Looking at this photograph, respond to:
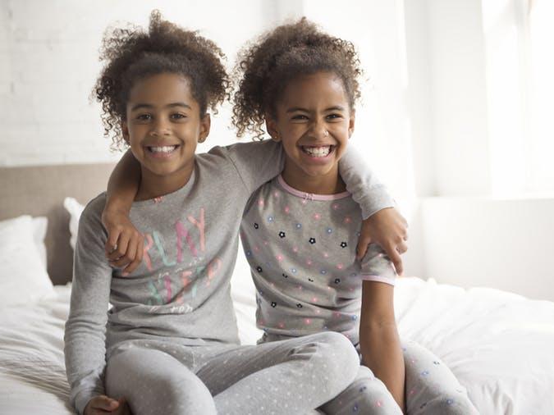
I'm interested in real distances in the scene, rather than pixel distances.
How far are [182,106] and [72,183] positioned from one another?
5.98 feet

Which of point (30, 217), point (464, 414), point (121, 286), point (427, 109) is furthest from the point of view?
point (427, 109)

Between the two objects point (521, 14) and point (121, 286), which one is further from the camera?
point (521, 14)

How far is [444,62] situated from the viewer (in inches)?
147

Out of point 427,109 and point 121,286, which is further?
point 427,109

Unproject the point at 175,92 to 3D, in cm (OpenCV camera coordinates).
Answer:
(-22, -25, 148)

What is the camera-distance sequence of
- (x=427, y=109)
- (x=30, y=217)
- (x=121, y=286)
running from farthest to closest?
1. (x=427, y=109)
2. (x=30, y=217)
3. (x=121, y=286)

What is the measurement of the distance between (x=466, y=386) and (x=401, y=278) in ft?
4.57

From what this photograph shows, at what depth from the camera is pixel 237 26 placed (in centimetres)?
376

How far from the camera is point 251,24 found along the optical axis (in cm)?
380

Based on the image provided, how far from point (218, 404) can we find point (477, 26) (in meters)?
2.89

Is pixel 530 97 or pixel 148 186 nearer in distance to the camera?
pixel 148 186

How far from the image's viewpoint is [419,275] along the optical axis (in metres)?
3.84

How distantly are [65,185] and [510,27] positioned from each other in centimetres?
234

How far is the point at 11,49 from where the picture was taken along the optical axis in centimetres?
319

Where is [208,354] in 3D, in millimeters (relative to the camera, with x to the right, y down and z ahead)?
(-135, 292, 1348)

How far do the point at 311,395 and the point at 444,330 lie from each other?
750 mm

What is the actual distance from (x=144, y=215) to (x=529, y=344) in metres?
0.93

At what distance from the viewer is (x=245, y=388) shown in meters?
1.16

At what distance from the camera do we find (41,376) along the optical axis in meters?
1.51

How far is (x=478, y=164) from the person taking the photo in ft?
11.8

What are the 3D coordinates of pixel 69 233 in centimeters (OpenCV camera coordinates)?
(-94, 12, 309)

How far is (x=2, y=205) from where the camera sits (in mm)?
3023
